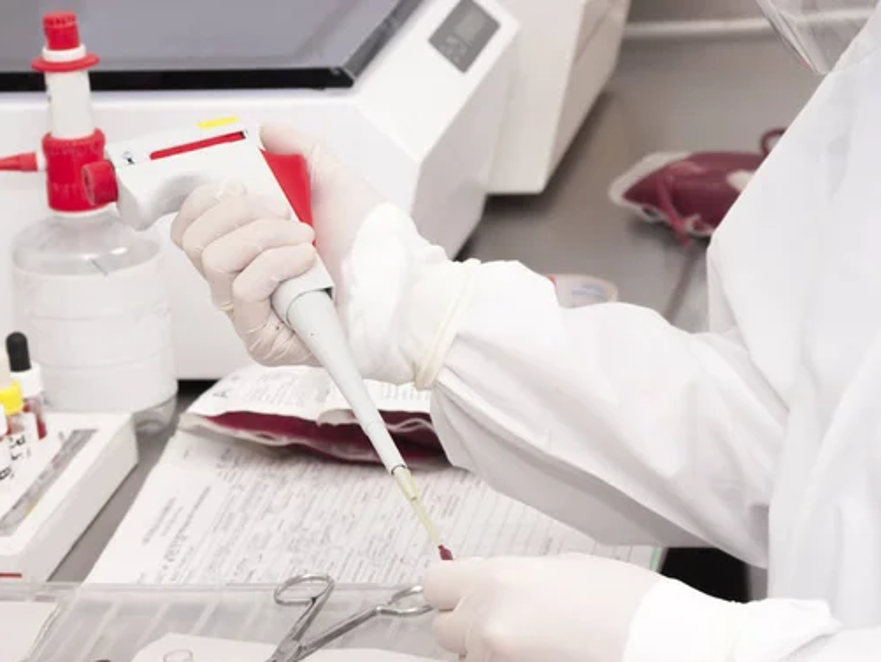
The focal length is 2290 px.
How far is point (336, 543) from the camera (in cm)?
125.9
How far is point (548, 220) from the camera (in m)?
1.718
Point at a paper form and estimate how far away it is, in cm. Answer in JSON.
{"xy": [309, 520], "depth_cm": 128.5}
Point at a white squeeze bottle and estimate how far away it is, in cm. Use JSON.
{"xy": [92, 269], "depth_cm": 136.2}
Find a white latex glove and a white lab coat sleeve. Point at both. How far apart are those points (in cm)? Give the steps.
White latex glove: pixel (351, 251), depth ~ 117.9 cm
White lab coat sleeve: pixel (608, 417), depth ~ 117.0 cm
Gap in the image plane ~ 15.6 cm
Depth gap = 117.9 - 117.0 = 0.9 cm
Distance = sqrt(gap in the image plane**2 + depth gap**2) = sqrt(15.6**2 + 0.9**2) = 15.6 cm
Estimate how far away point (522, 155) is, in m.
1.720
